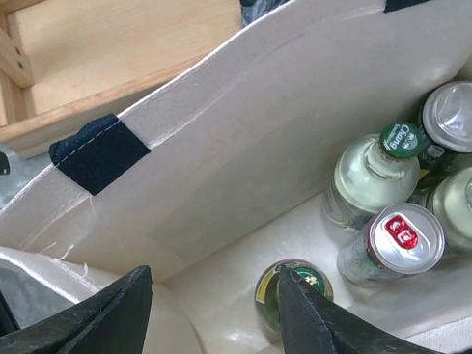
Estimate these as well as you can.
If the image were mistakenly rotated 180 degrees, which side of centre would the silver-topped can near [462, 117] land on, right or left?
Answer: left
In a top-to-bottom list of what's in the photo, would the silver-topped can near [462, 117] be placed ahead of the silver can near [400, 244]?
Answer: yes
